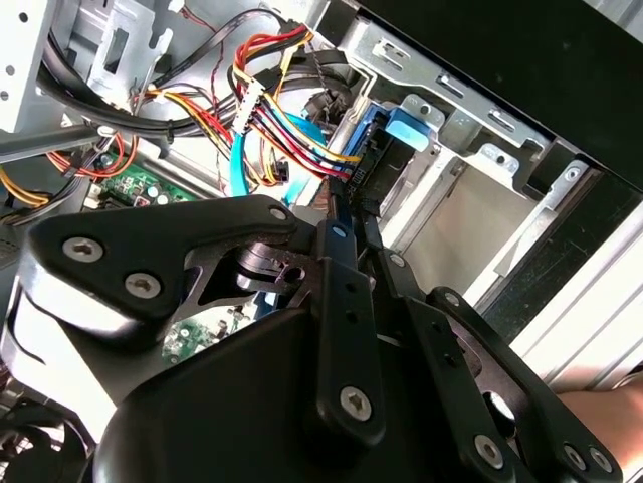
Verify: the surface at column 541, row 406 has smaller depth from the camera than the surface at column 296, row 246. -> Yes.
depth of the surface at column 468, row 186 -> Roughly 27.0 cm.
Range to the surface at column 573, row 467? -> Roughly 7.6 cm.
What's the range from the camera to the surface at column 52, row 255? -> Roughly 6.6 cm.
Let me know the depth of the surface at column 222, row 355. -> Roughly 7.1 cm.
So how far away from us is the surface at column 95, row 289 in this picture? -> Roughly 6.5 cm.
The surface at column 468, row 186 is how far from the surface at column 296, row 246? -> Roughly 19.3 cm.
